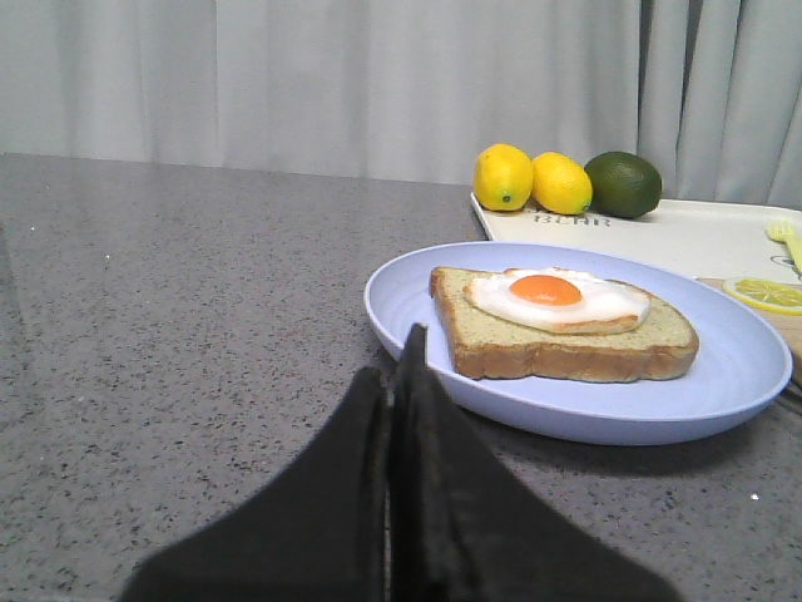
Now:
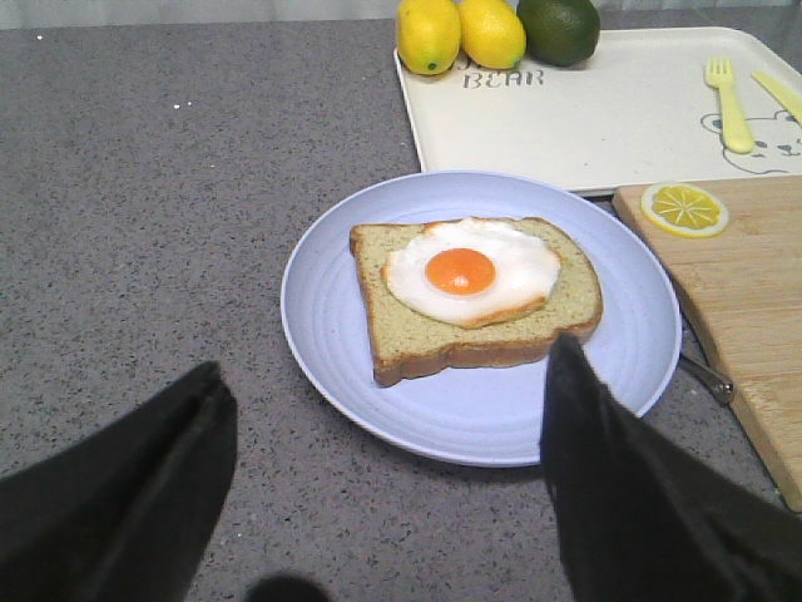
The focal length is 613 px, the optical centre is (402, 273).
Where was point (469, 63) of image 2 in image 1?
[539, 209]
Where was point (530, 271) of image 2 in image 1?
[619, 299]
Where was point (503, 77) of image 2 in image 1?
[571, 219]
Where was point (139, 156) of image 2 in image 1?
[236, 231]
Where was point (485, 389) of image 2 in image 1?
[574, 400]
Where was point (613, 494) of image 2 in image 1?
on the gripper
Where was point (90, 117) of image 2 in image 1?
[198, 208]
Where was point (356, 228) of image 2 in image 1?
[438, 268]
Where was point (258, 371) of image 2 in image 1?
[331, 364]
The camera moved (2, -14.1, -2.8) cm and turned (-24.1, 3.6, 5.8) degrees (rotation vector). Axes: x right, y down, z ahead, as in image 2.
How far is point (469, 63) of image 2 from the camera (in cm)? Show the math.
In image 1: (539, 209)
Lens distortion: small
Corrected for the turn = (539, 209) rotated by (24.1, -3.6, -5.8) degrees = (494, -93)
Shift in y = -93 - 63 = -156 px
Pixels from centre = -93 - 273 = -366 px
Depth = (focal length * move down - pixels from centre * move ahead) / shift = (613 * (-14.1) - (-366) * (-2.8)) / (-156) = (-8643.3 - 1024.8) / (-156) = -9668.1 / (-156) = 62.0 cm
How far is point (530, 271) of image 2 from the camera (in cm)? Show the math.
In image 1: (619, 299)
Lens distortion: small
Corrected for the turn = (619, 299) rotated by (24.1, -3.6, -5.8) degrees = (580, 10)
Shift in y = 10 - 271 = -261 px
Pixels from centre = 10 - 273 = -263 px
Depth = (focal length * move down - pixels from centre * move ahead) / shift = (613 * (-14.1) - (-263) * (-2.8)) / (-261) = (-8643.3 - 736.4) / (-261) = -9379.7 / (-261) = 35.9 cm
